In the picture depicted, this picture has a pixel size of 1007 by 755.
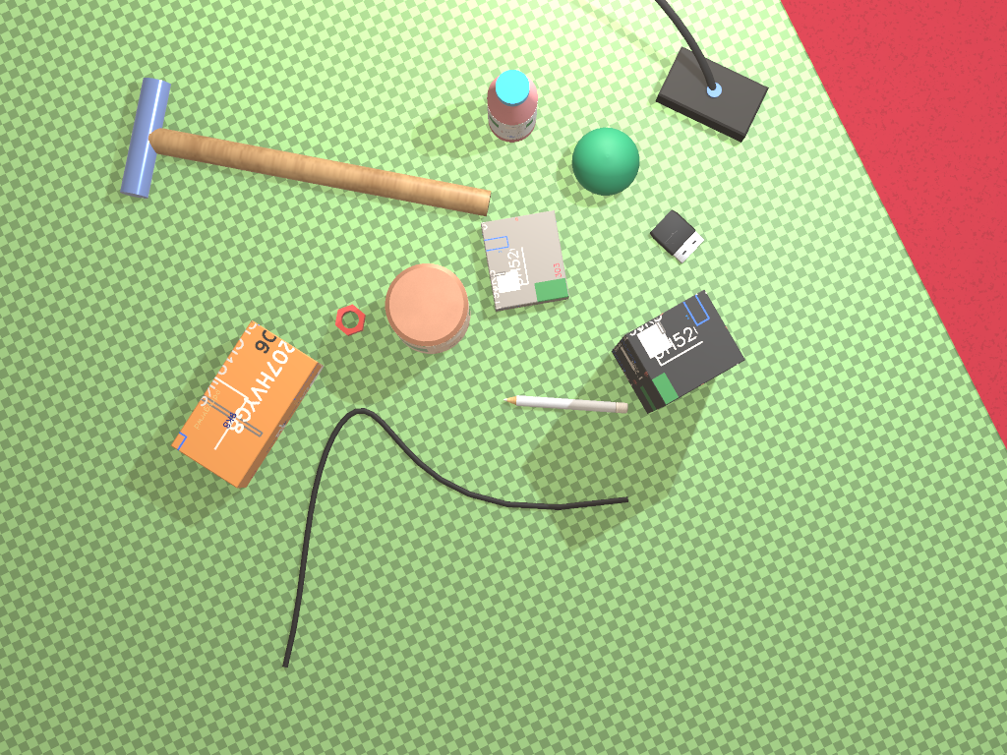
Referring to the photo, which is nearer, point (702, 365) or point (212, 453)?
point (702, 365)

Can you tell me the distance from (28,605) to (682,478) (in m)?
0.626

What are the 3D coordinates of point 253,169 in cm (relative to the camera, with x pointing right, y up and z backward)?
(-23.5, 19.5, -176.8)

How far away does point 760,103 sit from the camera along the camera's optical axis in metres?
1.756

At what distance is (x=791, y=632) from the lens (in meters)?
1.763

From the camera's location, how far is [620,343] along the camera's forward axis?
5.423 ft

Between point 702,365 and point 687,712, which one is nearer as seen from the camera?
point 702,365

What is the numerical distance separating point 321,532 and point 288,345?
0.605 feet

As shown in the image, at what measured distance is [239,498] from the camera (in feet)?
5.809

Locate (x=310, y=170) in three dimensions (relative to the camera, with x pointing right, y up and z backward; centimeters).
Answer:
(-18.1, 19.4, -176.1)

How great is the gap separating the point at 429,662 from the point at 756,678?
30.7 cm

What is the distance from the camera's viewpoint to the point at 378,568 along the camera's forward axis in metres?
1.767

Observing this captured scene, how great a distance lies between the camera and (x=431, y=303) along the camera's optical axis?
5.478ft

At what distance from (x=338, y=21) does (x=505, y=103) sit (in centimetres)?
23.8

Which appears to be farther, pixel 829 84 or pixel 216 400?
pixel 829 84

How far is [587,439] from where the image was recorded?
1.773 metres

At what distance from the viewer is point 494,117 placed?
5.580 feet
